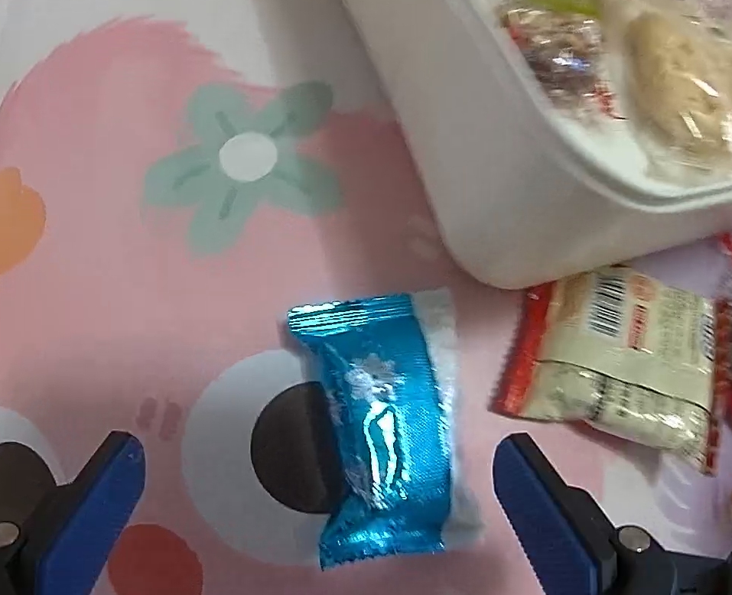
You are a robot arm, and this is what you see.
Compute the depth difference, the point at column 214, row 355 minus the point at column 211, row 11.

-3.7 centimetres

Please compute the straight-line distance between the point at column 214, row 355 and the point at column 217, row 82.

10.4 centimetres

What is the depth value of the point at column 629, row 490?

13.5 centimetres

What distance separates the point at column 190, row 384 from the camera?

13.1 centimetres

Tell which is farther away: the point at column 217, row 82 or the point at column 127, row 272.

the point at column 217, row 82

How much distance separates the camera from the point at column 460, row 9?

8.4 centimetres

